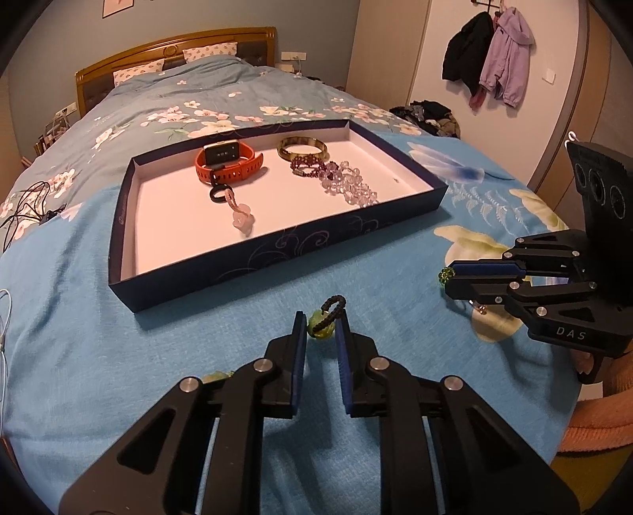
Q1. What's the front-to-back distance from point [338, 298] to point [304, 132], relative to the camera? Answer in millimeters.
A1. 170 mm

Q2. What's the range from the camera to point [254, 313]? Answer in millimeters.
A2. 141 mm

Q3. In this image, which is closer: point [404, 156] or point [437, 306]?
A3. point [437, 306]

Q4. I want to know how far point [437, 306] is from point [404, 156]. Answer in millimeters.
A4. 186 mm

